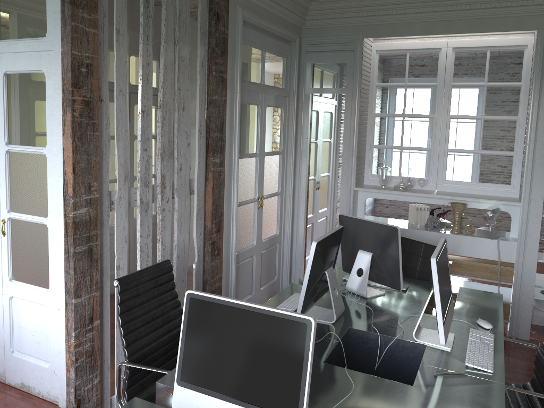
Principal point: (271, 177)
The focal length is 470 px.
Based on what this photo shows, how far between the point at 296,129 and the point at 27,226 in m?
2.74

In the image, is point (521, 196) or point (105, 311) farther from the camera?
point (521, 196)

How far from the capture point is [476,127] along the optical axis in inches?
177

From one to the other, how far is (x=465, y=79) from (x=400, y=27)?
2.66ft

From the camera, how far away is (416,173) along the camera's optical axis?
4.77m

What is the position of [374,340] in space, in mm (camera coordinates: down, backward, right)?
(856, -2477, 541)

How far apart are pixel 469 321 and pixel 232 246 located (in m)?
1.88

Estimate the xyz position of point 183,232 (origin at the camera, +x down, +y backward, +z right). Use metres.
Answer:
(0.38, -3.30, -0.63)

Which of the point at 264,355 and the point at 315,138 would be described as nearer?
the point at 264,355

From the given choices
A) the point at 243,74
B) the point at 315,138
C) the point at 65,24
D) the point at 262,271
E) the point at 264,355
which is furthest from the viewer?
the point at 315,138

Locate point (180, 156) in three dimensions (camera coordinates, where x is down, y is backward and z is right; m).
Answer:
(-0.14, -3.21, -0.62)

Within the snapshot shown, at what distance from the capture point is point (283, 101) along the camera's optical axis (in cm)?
466

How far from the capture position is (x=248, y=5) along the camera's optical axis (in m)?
3.78

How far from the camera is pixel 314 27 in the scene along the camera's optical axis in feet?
15.5

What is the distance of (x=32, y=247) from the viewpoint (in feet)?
9.71

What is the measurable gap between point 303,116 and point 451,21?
1627 mm

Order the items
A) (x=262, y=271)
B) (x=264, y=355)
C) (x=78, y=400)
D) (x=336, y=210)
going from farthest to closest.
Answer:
(x=336, y=210)
(x=262, y=271)
(x=78, y=400)
(x=264, y=355)

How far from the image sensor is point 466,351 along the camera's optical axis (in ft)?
7.56

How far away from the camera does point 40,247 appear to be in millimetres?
2925

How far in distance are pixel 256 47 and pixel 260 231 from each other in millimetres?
1670

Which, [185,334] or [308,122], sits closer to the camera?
[185,334]

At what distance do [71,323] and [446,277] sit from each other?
1.96 meters

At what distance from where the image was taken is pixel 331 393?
1900mm
